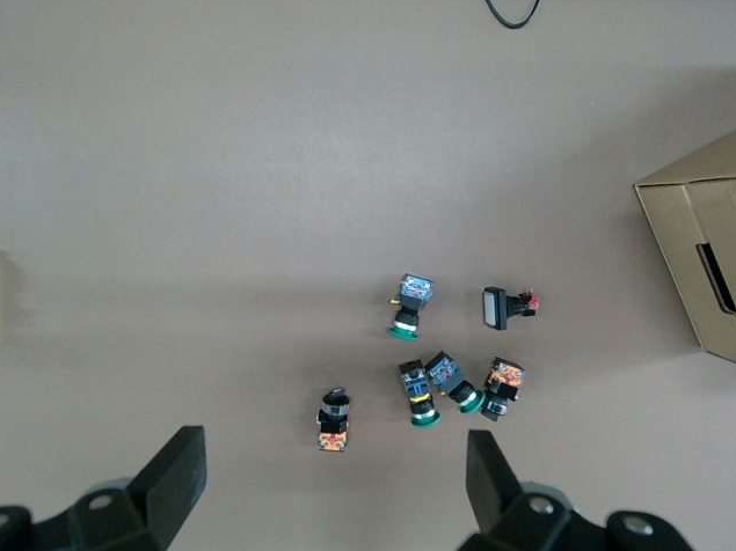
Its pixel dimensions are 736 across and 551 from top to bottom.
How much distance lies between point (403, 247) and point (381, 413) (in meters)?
0.220

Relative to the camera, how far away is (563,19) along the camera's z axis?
20.99 inches

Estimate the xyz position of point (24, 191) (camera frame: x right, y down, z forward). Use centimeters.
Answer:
(-41.8, -10.2, 54.3)

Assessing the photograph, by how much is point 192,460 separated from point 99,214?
510 mm

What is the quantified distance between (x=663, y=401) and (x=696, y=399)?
1.77 inches

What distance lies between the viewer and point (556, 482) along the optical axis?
60.6 cm

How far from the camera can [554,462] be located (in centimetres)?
60.2

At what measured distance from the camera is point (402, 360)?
0.579m

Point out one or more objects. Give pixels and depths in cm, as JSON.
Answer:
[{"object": "green-capped buttons", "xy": [444, 384], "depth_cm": 55.5}]

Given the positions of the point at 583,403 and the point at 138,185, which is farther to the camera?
the point at 583,403

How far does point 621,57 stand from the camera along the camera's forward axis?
540mm

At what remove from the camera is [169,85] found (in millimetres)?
532

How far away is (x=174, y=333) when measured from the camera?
0.568 metres

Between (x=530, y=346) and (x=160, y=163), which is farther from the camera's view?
(x=530, y=346)

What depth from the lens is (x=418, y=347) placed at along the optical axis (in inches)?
22.75

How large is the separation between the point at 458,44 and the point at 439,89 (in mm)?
57

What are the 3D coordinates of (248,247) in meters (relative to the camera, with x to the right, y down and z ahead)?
(-0.148, -0.035, 0.557)
